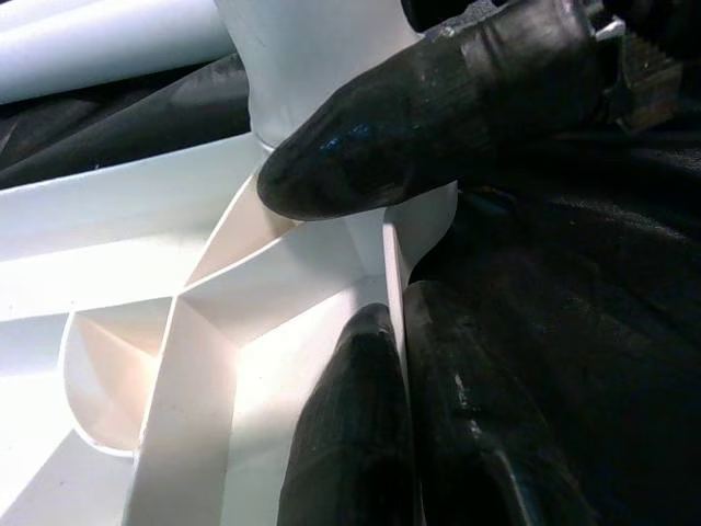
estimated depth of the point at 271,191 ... 0.103 m
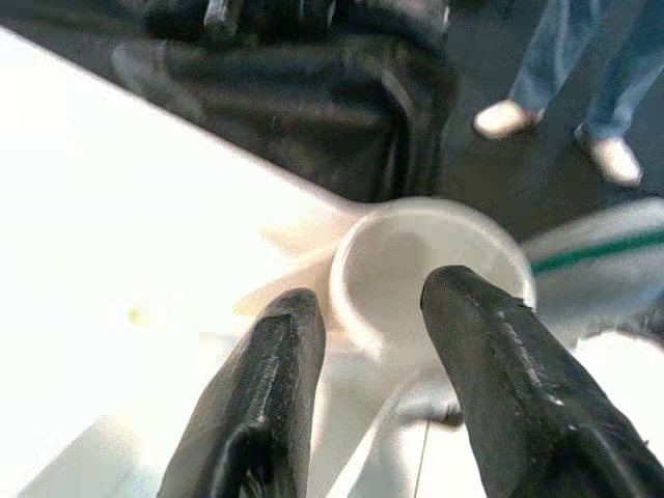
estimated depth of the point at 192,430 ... 0.061 m
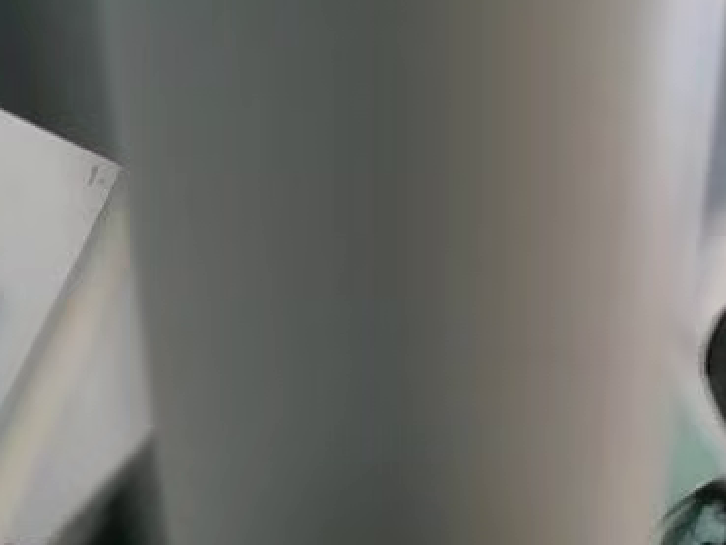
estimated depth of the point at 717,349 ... 0.096 m
